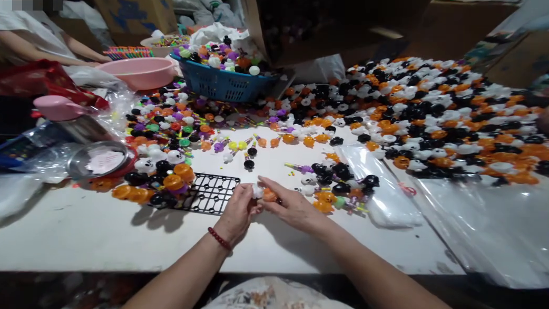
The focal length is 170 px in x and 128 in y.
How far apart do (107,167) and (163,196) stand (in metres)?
0.278

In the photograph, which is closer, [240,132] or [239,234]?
[239,234]

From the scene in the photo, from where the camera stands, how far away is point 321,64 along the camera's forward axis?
75.7 cm

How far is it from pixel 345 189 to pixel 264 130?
1.212 ft

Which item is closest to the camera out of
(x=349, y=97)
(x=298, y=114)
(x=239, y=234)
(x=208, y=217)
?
(x=239, y=234)

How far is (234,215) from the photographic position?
0.316m

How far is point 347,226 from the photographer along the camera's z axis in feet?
1.383

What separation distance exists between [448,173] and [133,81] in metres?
1.245

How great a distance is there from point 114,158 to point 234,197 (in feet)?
1.256

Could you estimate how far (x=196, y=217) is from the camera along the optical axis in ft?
1.237

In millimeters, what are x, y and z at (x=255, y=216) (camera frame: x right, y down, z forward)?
(-45, 187, 387)

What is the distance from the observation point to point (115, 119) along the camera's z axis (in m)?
0.515

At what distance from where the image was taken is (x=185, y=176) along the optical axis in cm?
33.4

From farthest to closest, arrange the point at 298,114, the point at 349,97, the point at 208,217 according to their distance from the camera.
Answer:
the point at 349,97 → the point at 298,114 → the point at 208,217

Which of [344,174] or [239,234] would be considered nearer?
[239,234]

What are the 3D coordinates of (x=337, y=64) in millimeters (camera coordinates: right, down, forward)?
(288, -556, 784)

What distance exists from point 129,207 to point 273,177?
370 mm

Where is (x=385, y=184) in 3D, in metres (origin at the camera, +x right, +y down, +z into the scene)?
(0.309, 0.109, 0.516)

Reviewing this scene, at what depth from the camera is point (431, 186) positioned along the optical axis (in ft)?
1.739

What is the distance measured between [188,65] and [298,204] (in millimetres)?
570

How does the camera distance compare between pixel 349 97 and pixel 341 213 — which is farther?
pixel 349 97

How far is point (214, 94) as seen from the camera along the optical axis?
54.4 centimetres

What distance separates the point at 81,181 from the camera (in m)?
0.378
